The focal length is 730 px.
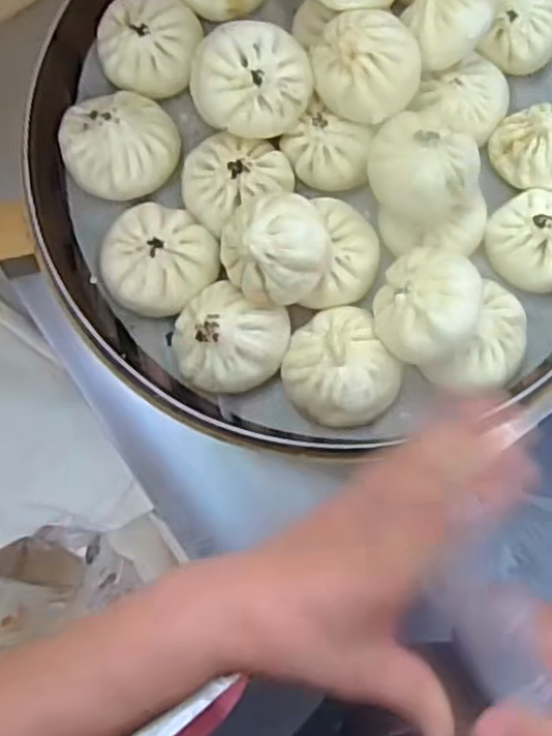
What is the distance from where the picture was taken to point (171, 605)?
0.350 meters

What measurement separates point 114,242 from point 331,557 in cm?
33.2

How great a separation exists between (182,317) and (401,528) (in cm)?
28.7

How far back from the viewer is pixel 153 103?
599mm

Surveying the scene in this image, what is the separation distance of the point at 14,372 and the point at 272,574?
0.619m

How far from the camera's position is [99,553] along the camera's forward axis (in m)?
1.028

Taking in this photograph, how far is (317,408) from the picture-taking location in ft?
1.836

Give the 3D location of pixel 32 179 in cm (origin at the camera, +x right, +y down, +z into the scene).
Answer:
(-18.0, -14.9, 58.9)

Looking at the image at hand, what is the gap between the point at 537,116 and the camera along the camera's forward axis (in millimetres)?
546

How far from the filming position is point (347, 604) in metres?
0.343

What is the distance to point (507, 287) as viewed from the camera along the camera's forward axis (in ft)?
1.837

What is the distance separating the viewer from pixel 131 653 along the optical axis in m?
0.345

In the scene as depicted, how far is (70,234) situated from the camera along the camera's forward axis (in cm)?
61.2

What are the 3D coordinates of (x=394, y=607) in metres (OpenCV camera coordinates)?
(0.057, 0.107, 0.345)

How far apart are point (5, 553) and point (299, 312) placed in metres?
0.628

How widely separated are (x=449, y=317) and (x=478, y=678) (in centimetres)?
23.8

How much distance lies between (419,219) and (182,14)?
0.869ft

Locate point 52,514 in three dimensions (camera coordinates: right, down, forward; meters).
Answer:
(-0.243, 0.158, 0.920)
